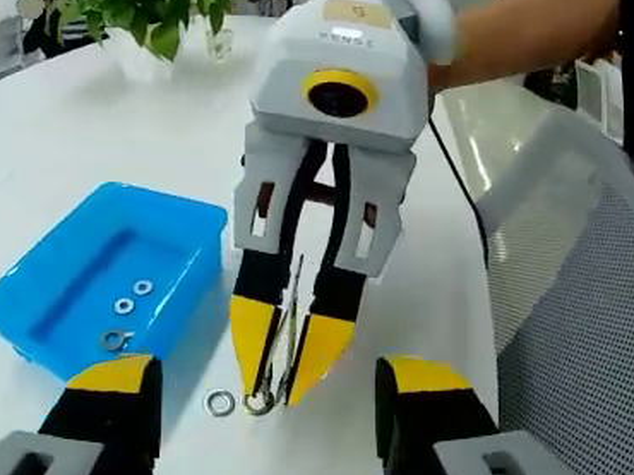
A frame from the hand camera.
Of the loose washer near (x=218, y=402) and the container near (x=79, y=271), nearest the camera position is the loose washer.
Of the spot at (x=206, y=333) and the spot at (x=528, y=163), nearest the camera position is the spot at (x=206, y=333).
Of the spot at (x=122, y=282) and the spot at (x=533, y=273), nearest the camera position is the spot at (x=122, y=282).
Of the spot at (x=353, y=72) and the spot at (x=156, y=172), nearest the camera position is the spot at (x=353, y=72).
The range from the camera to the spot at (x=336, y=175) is 181 millimeters.
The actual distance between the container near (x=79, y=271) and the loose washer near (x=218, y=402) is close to 159 millimeters.
